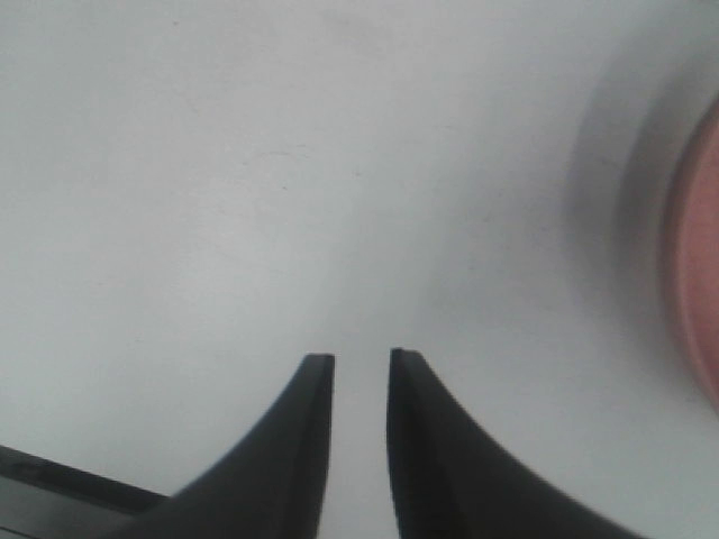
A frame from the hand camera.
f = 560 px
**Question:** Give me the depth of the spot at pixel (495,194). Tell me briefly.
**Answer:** 23.5cm or so.

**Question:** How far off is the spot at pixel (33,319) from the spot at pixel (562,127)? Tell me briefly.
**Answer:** Straight line: 24.1cm.

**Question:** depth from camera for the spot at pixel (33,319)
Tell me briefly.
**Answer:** Depth: 24.9cm.

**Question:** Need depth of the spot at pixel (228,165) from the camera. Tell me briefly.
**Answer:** About 23.9cm from the camera.

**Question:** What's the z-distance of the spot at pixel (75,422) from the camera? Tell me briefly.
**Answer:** It's 25.2cm away.

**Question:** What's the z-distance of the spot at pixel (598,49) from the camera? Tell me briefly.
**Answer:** Roughly 22.7cm from the viewpoint.

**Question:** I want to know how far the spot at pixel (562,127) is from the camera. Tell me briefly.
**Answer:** Maybe 23.1cm.

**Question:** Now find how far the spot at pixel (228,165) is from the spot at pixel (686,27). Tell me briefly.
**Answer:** About 19.3cm apart.

